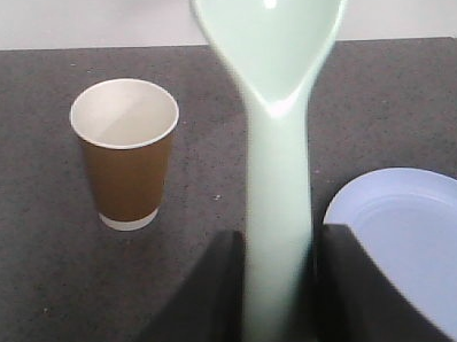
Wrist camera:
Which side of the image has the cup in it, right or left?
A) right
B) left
B
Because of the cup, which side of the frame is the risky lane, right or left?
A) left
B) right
A
